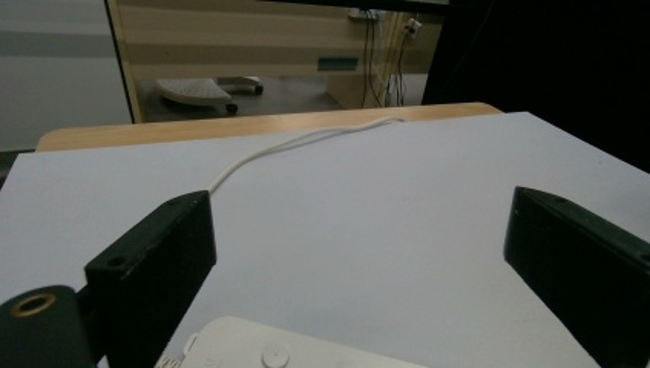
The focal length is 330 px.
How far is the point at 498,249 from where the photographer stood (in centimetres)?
32.8

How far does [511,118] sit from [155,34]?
1283 mm

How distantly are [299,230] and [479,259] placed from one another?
0.560ft

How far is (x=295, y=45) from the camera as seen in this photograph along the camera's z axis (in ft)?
4.996

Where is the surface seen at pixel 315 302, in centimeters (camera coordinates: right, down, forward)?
(-0.8, 9.0, 25.2)

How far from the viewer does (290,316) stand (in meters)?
0.240

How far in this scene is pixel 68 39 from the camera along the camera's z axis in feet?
3.732

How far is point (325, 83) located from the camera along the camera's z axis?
2137mm

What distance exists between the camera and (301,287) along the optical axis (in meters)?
0.262

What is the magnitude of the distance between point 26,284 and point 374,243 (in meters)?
0.269

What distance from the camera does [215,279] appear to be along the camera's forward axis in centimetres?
25.5

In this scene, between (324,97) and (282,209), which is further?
(324,97)

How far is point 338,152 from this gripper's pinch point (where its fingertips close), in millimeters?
333

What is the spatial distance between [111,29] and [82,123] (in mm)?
384

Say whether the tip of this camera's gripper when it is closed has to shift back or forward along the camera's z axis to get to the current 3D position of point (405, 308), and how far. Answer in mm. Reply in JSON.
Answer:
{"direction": "forward", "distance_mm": 144}

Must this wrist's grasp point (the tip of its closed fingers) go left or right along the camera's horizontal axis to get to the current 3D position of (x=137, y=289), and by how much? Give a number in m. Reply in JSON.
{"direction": "left", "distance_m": 0.046}

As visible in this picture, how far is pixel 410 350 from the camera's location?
23.1 cm

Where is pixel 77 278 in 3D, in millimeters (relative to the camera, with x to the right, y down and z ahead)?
(-181, 69, 241)

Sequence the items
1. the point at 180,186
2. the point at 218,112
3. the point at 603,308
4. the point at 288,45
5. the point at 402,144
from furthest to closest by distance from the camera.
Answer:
the point at 218,112
the point at 288,45
the point at 402,144
the point at 180,186
the point at 603,308

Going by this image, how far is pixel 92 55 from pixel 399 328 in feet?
4.654

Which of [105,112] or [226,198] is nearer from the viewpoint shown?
[226,198]

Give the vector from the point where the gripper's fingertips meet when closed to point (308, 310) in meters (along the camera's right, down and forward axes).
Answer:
(-0.022, 0.086, 0.132)

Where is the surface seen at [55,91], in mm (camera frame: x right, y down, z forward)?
(-983, -340, 1204)

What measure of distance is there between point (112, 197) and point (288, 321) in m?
0.213

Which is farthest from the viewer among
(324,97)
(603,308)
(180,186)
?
(324,97)

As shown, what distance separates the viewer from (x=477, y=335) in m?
0.247

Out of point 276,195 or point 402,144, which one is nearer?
point 276,195
